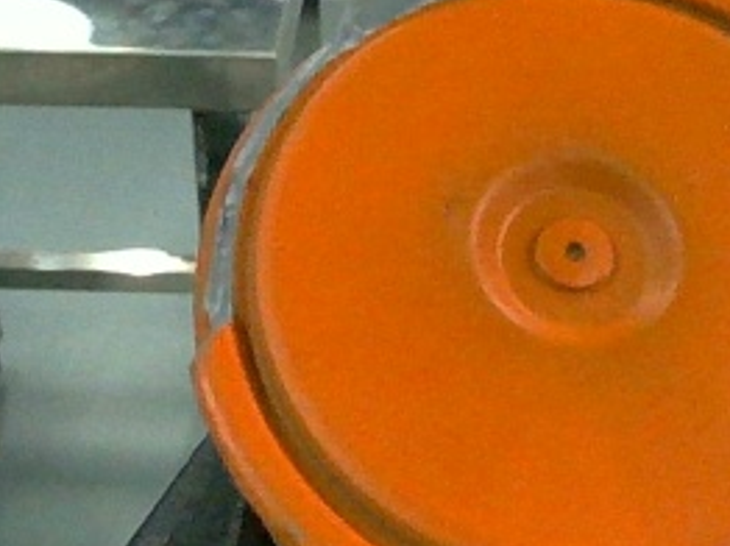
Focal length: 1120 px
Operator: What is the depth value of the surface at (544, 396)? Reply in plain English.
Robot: Looks like 65 mm.
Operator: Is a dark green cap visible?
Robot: no
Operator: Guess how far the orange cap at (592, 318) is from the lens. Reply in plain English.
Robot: It's 66 mm away.
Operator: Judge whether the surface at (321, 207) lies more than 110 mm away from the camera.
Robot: no
